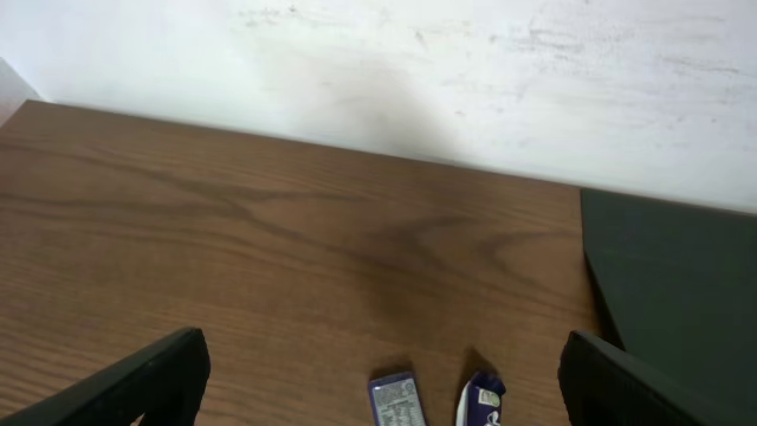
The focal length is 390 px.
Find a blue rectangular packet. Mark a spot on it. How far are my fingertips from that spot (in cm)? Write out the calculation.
Where the fingertips would meet: pixel (377, 349), depth ≈ 9.5 cm
Blue rectangular packet: pixel (479, 407), depth ≈ 30.1 cm
Ahead = object depth − fingertip depth = 30.1 − 9.5 = 20.6 cm
Right of the fingertips ≈ 7.8 cm
Down from the fingertips ≈ 11.9 cm
Straight-line distance = √(ahead² + right² + down²) = √(20.6² + 7.8² + 11.9²) = 25.0 cm
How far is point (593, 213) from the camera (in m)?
0.420
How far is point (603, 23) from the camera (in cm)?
31.8
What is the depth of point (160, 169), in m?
0.445
